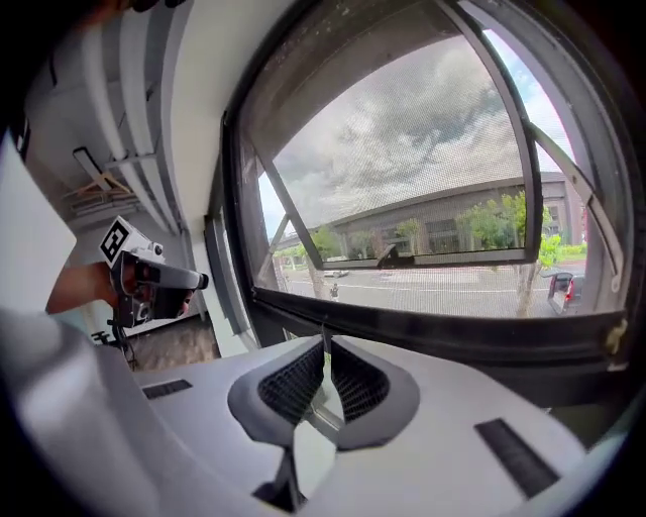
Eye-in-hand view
> Looking at this photo, what's the depth of the point at (288,357) in metres?
0.072 meters
> Looking at this photo, what's the depth of the point at (359,344) in metres?
0.086 meters
> Looking at this photo, what's the depth of the point at (249,290) in metres?
0.556 meters
> Looking at this photo, what's the depth of the point at (239,281) in metres?
0.551 meters
> Looking at this photo, what's the depth of the point at (226,195) in metres?
0.503 meters
> Looking at this photo, what's the depth of the point at (247,300) in metres?
0.561 meters
